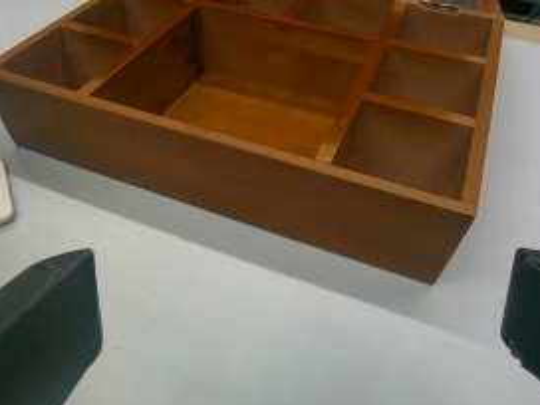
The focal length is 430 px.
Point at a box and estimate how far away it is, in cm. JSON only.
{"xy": [286, 112], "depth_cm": 29.2}
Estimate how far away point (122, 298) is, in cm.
20.1
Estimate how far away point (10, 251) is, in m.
0.217
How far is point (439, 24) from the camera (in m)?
0.292
